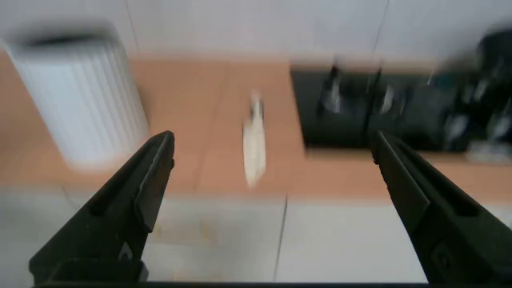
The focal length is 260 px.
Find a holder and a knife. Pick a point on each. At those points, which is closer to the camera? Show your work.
Holder: at (80, 92), depth: about 37.1 cm
Knife: at (254, 142), depth: about 50.7 cm
Depths: 37.1 < 50.7
Closer to the camera: holder
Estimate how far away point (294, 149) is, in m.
0.52
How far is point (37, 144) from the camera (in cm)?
50.9
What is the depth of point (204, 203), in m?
0.44
